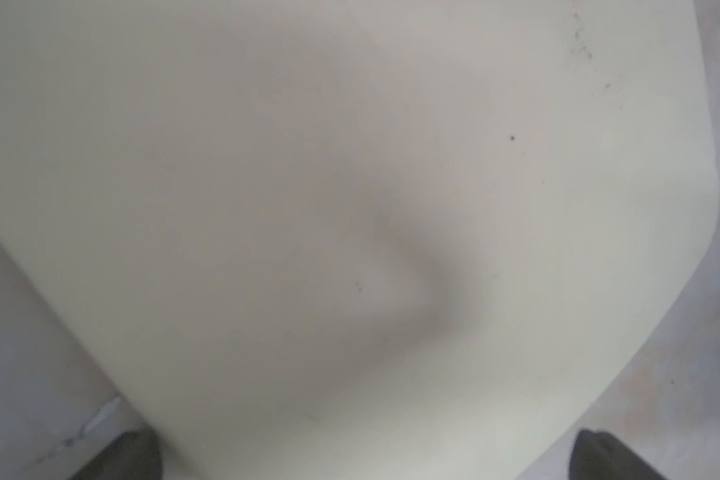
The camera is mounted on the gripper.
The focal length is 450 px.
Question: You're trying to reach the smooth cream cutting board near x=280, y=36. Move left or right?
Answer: left

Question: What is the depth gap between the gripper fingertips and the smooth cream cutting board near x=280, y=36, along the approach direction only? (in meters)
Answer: 0.031 meters

